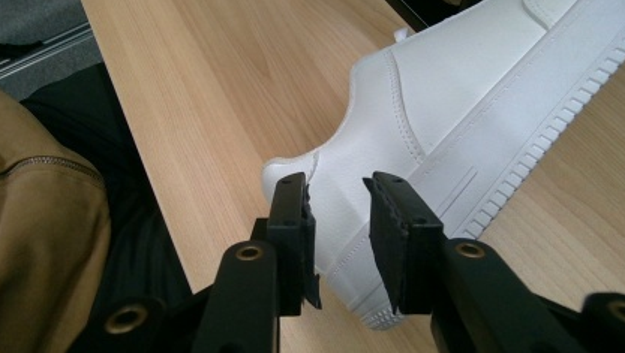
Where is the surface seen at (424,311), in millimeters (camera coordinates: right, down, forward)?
(26, 32, 76)

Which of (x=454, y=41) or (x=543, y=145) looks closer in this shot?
(x=543, y=145)

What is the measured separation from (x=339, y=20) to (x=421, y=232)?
263 mm

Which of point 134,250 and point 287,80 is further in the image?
point 134,250

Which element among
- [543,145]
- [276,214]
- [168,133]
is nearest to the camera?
[276,214]

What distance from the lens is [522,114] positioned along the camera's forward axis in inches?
5.39

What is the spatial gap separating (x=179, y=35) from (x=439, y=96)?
0.837ft

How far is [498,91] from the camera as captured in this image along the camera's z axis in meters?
0.142

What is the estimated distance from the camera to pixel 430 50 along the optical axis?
16.2 cm

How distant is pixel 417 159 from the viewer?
0.141 meters

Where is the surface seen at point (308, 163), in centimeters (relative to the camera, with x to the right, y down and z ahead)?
(-0.2, -0.6, 15.7)

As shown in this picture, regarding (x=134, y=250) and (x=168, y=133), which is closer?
(x=168, y=133)

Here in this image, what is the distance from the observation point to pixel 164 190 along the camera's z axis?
0.241 metres

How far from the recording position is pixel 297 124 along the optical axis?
25.1cm

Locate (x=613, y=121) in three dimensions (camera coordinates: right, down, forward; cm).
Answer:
(20.8, -3.8, 22.4)

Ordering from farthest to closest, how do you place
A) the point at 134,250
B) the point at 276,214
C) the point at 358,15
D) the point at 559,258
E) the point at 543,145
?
the point at 134,250 > the point at 358,15 > the point at 559,258 > the point at 543,145 > the point at 276,214

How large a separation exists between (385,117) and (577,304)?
0.525 ft

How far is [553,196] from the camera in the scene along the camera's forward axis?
209 millimetres

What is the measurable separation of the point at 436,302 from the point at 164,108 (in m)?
0.263

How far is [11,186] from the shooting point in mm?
267

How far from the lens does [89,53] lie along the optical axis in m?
1.122

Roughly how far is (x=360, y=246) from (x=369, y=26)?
0.215m

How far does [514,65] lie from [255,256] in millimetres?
143
